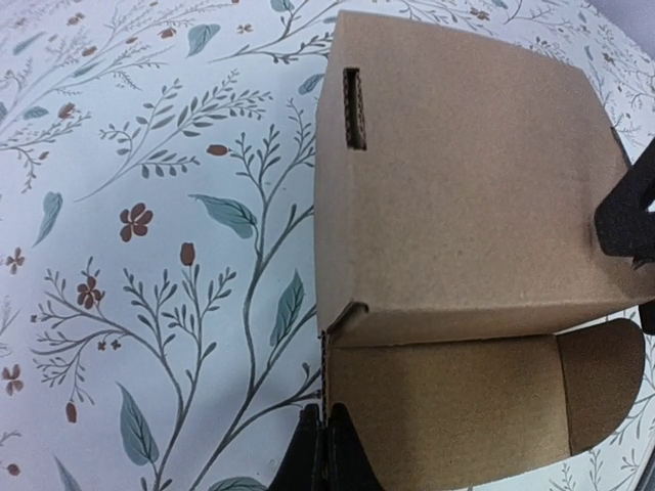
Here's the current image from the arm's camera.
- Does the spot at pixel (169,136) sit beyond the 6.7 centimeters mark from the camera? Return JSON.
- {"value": true}
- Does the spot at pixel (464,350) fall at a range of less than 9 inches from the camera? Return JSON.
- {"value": true}
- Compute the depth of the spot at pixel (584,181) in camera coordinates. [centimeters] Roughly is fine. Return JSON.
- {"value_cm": 8}
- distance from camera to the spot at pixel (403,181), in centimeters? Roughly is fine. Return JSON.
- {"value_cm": 8}
